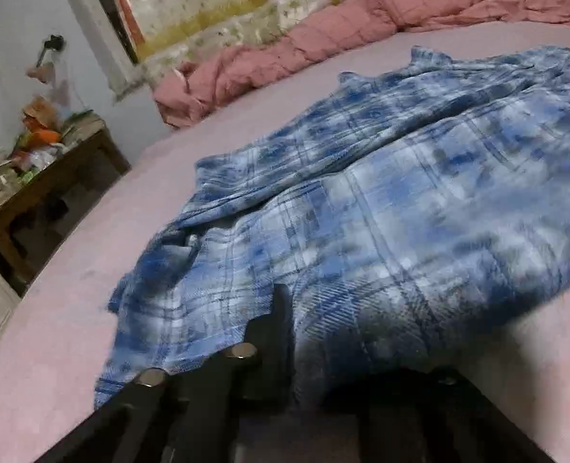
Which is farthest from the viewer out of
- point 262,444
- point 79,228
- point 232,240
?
point 79,228

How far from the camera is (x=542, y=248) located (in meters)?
0.08

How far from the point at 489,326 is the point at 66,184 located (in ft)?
4.71

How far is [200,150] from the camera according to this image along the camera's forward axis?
536mm

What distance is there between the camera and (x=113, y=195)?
640 mm

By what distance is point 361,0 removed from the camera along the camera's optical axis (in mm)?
839

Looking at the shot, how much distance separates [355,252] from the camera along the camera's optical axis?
0.12 metres

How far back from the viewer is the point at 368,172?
157 millimetres

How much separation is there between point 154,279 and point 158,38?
1309 millimetres

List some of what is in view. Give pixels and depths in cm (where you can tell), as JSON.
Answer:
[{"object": "crumpled pink quilt", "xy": [341, 27], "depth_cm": 84.4}, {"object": "cluttered wooden table", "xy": [30, 185]}, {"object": "large blue plaid shirt", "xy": [437, 194], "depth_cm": 13.0}]

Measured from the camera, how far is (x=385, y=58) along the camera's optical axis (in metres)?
0.56

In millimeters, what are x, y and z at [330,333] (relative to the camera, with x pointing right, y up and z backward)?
(15, -35, -96)

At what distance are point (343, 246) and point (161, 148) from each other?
2.919 ft

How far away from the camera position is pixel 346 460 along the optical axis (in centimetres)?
7.4

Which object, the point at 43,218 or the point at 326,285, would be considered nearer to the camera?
the point at 326,285

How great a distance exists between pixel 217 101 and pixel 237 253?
3.084 feet

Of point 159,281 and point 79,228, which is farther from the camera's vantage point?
point 79,228

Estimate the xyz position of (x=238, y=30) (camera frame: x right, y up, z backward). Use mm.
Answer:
(-217, 900, -1089)
